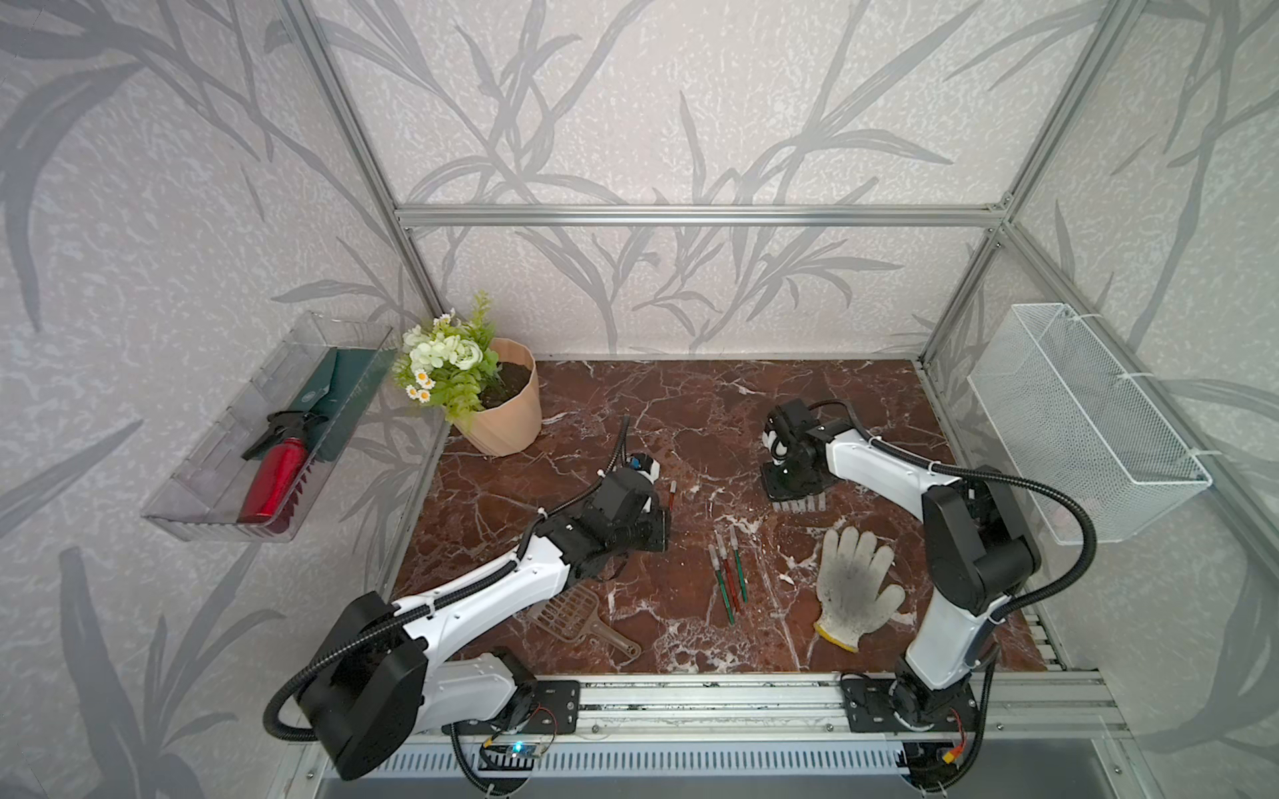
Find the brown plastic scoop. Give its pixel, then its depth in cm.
(571, 613), 84.4 cm
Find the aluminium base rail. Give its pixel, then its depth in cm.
(801, 708), 76.2 cm
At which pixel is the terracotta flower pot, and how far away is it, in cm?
(510, 419), 91.6 cm
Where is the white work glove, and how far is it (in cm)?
(853, 602), 84.9 cm
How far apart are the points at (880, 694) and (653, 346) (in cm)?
85.6
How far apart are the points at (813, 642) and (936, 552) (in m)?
0.39
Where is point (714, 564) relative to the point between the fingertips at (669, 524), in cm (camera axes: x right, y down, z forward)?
8.1, 8.7, 5.7
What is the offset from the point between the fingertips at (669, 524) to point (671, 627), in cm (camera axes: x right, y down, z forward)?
0.3, 17.3, -0.8
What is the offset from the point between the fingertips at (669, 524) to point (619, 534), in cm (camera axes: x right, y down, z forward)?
-6.8, -2.6, -16.3
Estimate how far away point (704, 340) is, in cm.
124.0
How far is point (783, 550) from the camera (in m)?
0.92
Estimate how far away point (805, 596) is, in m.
0.86
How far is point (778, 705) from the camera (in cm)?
76.5
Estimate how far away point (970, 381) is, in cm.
92.1
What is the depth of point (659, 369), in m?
1.21
